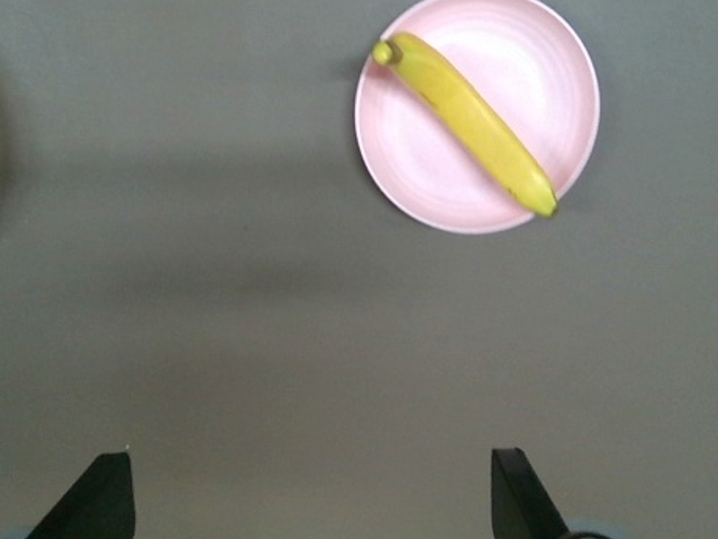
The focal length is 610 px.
end effector tip to the pink plate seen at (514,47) distance:
41.9 cm.
jaw tip to the banana seen at (417,63) distance:
36.7 cm.
